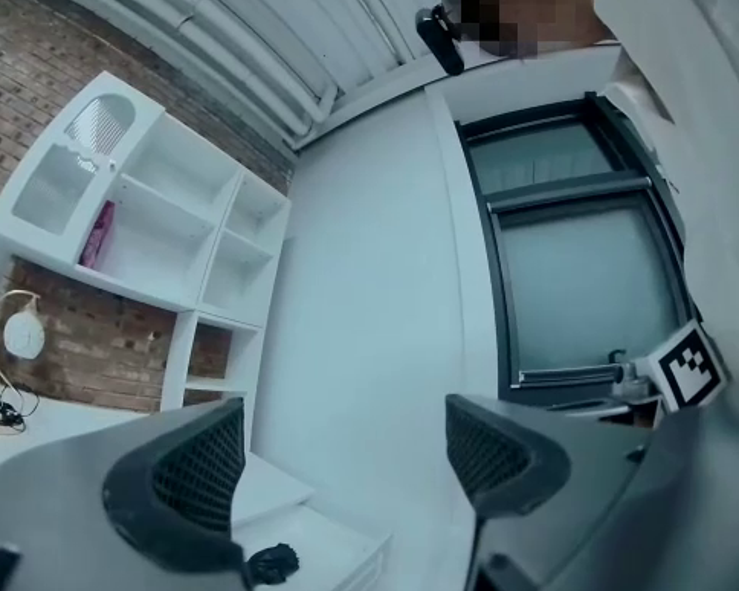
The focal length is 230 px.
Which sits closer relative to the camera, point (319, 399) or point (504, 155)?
point (319, 399)

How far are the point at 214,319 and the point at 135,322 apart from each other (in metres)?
0.403

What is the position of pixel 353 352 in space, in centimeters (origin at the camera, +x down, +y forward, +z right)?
(21.8, 87.5, -6.0)

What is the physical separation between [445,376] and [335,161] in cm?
136.5

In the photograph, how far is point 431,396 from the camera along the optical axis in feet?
2.250

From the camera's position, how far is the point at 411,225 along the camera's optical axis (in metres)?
0.906

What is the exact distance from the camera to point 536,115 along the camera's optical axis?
1055 mm

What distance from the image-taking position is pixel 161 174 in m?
0.714

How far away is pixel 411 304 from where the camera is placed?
81.1cm

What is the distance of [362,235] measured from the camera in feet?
3.361

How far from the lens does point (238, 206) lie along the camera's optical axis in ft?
3.513

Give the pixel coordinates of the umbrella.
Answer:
(269,562)

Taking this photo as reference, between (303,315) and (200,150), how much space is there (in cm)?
87.9

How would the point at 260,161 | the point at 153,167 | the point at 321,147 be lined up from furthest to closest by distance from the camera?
the point at 321,147, the point at 260,161, the point at 153,167

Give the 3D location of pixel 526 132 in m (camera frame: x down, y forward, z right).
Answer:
(-1.040, 1.159, 1.041)

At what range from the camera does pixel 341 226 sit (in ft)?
3.662

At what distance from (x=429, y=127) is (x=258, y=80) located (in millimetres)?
1001

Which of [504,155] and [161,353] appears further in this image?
[504,155]
